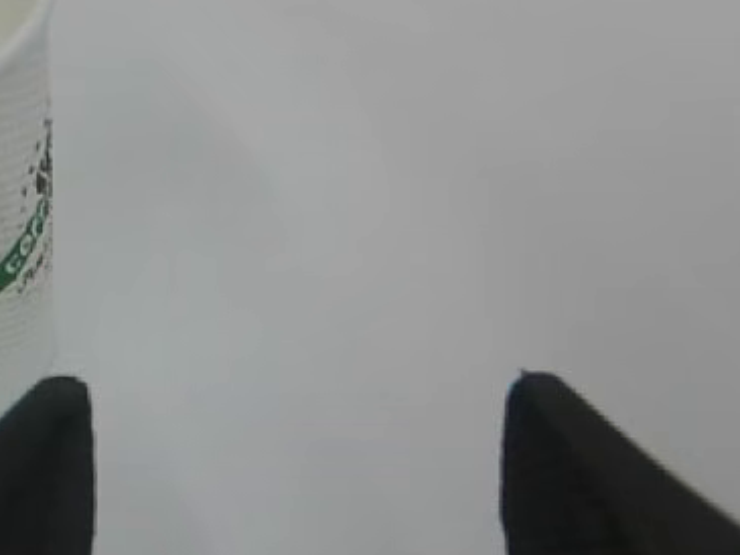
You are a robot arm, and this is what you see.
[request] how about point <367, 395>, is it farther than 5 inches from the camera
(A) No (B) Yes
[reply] B
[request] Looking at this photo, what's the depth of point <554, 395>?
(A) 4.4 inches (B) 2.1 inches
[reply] A
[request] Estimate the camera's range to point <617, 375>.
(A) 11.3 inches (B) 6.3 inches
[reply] A
